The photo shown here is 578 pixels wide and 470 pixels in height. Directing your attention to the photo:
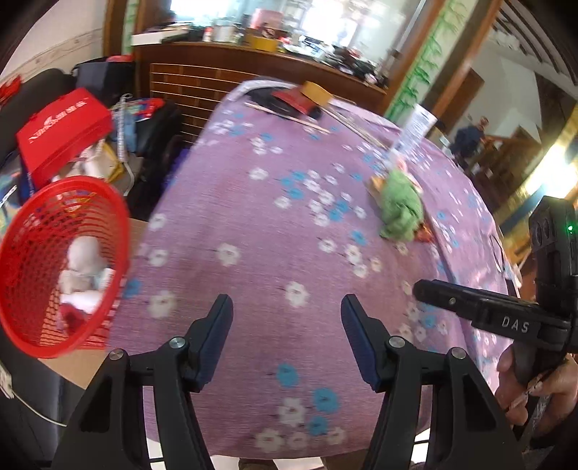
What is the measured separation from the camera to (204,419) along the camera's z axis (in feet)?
0.406

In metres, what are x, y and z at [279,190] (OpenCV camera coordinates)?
(-0.012, -0.069, 0.297)

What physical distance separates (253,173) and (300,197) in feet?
0.244

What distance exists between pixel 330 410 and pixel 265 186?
0.893 feet

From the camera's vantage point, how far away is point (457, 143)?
208.7cm

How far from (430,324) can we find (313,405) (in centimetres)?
19.2

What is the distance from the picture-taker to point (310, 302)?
0.219 metres

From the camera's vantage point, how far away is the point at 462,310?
4.72 inches

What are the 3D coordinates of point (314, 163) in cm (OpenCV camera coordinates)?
(4.4, -13.1, 35.9)

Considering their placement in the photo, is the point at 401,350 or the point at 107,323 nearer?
the point at 401,350

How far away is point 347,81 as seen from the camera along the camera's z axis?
2.315 feet

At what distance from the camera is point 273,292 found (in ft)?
0.699

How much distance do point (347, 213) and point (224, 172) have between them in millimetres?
183

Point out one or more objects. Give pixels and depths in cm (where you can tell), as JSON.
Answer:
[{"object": "red basket", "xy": [22, 325]}, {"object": "tablecloth", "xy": [253, 217], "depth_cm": 25.8}, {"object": "green wad", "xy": [401, 208], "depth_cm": 28.9}]

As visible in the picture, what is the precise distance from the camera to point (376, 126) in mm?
591

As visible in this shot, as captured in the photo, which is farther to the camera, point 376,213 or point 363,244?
point 376,213

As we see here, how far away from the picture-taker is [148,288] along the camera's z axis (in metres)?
0.172

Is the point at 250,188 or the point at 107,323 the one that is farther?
the point at 250,188
